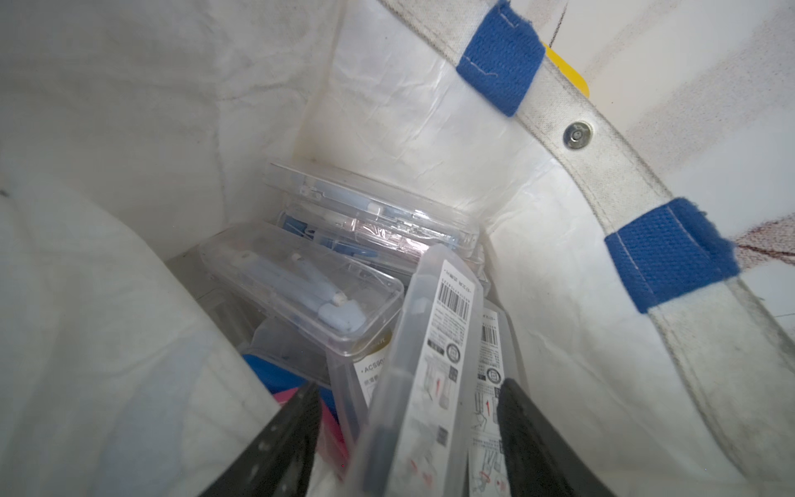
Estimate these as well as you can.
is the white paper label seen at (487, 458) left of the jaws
No
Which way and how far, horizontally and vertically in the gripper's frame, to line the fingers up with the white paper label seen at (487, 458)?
3.8 centimetres to the right, 5.3 centimetres down
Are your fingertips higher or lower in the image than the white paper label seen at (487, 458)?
Higher
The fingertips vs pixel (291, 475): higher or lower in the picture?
Higher
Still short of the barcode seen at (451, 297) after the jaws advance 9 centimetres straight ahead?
No
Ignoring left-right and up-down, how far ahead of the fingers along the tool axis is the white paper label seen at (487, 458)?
About 1.2 centimetres
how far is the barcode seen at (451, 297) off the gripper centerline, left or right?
2.5 centimetres to the right
